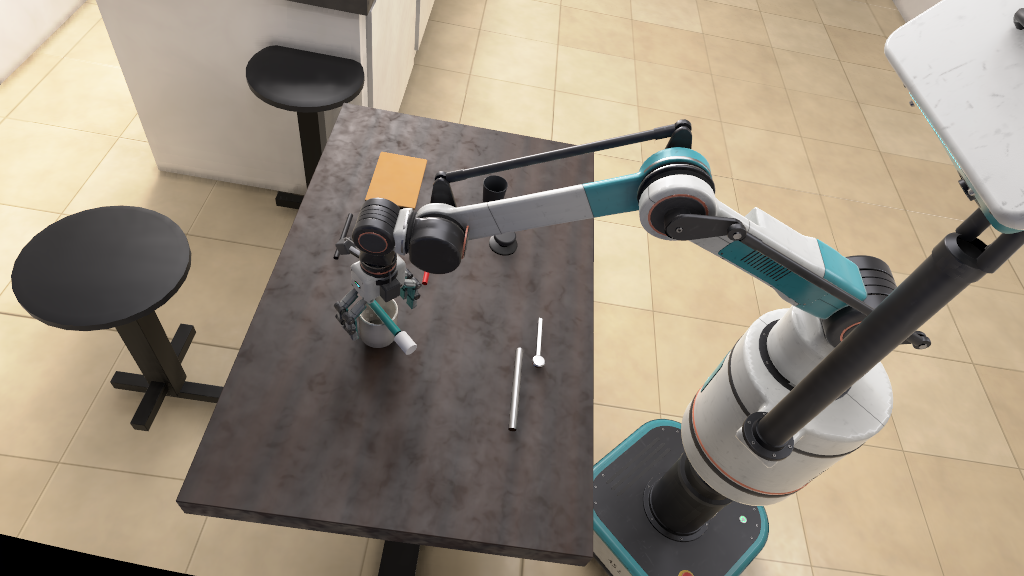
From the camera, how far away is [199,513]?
1066 mm

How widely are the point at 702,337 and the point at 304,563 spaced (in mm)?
1590

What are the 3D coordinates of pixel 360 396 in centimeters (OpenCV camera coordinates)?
(-28.7, 20.5, 119.2)

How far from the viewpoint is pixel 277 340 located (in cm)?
123.7

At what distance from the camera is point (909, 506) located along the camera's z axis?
6.989 feet

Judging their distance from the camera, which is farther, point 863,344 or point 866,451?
point 866,451

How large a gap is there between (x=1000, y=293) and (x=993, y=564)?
136.5 cm

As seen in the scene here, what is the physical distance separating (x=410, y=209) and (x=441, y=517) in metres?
0.525

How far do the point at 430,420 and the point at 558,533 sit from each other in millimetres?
307

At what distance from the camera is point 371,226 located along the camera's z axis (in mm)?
988

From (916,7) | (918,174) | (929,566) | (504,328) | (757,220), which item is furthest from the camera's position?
(916,7)

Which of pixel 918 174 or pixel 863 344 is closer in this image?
pixel 863 344

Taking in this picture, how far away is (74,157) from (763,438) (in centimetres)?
270.3

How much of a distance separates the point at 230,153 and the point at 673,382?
188.3cm

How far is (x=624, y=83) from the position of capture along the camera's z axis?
343.9cm

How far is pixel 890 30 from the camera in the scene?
436.7cm

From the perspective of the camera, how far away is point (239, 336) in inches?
83.73

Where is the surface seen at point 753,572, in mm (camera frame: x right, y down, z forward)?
(732, 863, 1910)

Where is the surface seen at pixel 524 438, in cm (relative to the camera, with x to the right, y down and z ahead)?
(2.4, 28.5, 119.2)

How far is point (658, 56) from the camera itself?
366.9 centimetres

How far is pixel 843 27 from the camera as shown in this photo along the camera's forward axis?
4.281m

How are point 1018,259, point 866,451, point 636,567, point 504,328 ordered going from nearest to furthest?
point 504,328 → point 636,567 → point 866,451 → point 1018,259

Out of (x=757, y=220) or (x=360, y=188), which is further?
(x=360, y=188)
